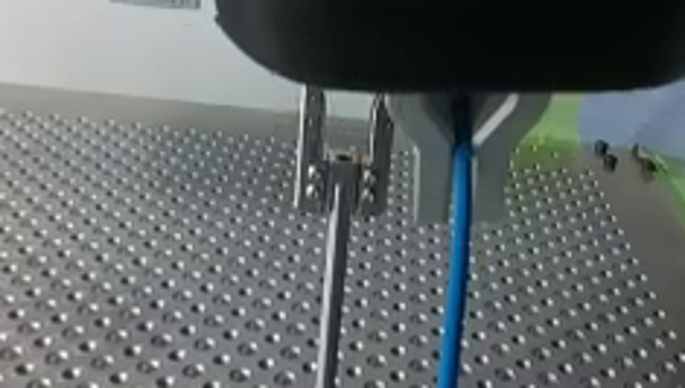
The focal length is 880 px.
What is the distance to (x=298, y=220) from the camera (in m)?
0.540

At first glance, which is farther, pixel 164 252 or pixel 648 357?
pixel 164 252

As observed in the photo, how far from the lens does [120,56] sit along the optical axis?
3.858ft

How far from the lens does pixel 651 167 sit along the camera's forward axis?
0.671 metres

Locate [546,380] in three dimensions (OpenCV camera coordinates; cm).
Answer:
(9.6, 8.7, 41.4)

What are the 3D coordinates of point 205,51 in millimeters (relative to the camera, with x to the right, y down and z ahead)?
(-178, -187, 1162)

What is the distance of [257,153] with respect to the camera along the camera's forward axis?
63.4cm

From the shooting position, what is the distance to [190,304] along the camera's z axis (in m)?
0.445

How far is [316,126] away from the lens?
29.8cm

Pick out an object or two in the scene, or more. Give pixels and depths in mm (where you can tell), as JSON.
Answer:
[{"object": "clip", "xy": [339, 176], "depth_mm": 305}, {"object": "blue cable", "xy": [447, 319]}]

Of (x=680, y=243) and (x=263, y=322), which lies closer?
(x=263, y=322)

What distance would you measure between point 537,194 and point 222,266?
0.239 meters

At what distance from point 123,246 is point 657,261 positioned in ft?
1.024

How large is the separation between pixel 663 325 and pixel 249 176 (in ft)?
0.919

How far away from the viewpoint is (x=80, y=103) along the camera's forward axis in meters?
0.696

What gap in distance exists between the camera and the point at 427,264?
0.504 m

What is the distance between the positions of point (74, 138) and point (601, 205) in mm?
370

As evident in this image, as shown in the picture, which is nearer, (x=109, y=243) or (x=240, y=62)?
(x=109, y=243)
